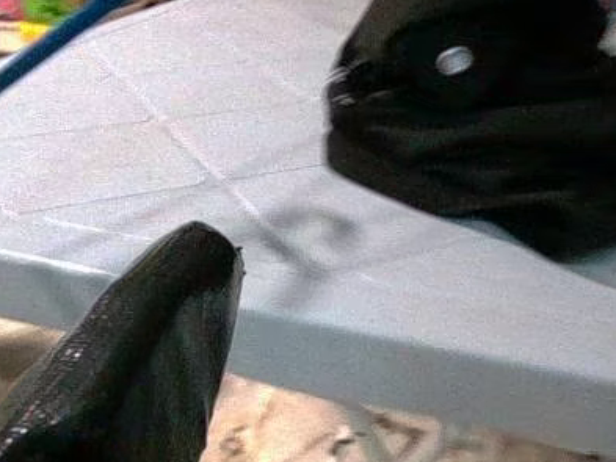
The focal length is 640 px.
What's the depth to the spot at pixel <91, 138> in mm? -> Approx. 411 mm
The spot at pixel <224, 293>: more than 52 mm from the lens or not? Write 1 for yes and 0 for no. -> 1
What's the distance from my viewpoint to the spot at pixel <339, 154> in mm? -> Approx. 352 mm
